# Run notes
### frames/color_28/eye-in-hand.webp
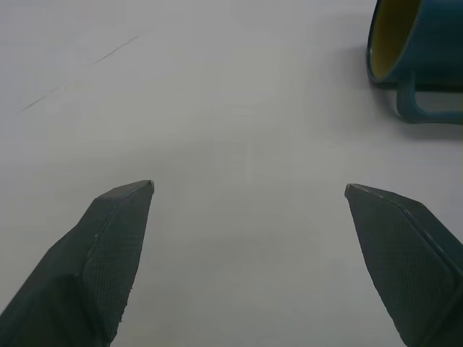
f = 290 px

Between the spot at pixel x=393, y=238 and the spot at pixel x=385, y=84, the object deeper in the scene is the spot at pixel x=385, y=84.
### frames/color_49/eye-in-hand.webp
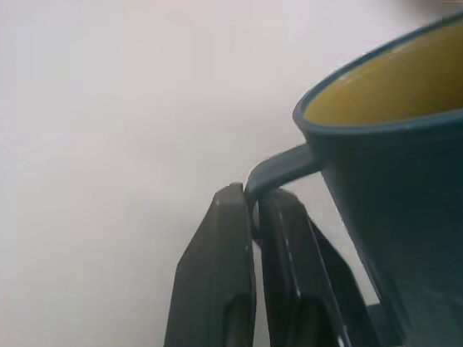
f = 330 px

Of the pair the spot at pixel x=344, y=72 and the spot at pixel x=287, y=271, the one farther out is the spot at pixel x=344, y=72.
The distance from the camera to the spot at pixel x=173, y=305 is 2.4 inches.
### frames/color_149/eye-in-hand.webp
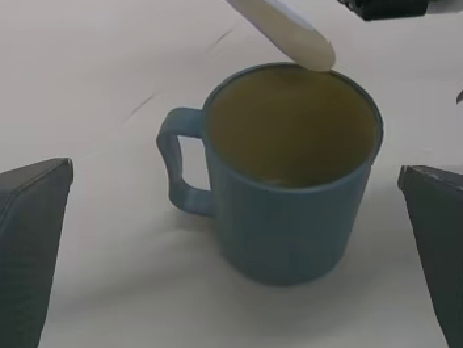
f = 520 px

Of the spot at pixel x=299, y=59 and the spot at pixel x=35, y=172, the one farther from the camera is the spot at pixel x=299, y=59.
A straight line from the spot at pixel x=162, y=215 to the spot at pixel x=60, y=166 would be 8.4 inches long.
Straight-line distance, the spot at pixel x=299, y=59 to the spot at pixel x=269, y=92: 1.3 inches.
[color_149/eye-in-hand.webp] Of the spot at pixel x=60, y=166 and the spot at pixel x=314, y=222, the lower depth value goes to the spot at pixel x=60, y=166.
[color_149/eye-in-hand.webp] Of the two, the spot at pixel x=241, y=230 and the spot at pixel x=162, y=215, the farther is the spot at pixel x=162, y=215.
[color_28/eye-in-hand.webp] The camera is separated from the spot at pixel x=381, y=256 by 3.1 inches.
